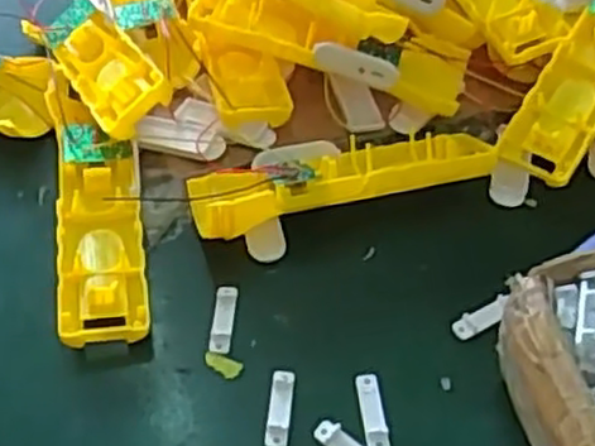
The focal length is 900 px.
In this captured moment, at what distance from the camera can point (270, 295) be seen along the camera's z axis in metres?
0.459

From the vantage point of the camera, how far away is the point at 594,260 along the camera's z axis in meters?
0.390

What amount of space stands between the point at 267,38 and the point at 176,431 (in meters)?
0.227

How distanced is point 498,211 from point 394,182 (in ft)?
0.217

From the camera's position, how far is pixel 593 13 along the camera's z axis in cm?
50.8

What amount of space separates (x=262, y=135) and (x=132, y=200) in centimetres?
9.1

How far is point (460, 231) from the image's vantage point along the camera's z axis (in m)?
0.496

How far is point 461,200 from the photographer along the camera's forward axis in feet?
1.666

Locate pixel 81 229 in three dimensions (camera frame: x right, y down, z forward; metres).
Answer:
(-0.111, 0.003, 0.460)

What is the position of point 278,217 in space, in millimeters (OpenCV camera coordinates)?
(-10, -3, 471)

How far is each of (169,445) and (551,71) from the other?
290mm

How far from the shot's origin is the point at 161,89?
46.7 cm

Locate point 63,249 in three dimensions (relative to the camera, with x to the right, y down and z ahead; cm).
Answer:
(-11.7, 1.3, 44.8)

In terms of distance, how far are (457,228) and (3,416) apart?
0.253m

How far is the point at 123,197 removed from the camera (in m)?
0.465

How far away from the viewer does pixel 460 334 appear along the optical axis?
44.9cm

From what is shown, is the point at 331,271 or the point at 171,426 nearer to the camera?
the point at 171,426

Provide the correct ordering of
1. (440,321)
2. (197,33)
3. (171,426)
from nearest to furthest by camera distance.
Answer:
(171,426), (440,321), (197,33)

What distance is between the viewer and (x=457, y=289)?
466mm

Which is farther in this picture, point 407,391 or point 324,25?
point 324,25

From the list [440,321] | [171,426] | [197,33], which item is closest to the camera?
[171,426]

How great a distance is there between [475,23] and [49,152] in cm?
26.3

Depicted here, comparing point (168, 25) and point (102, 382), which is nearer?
point (102, 382)
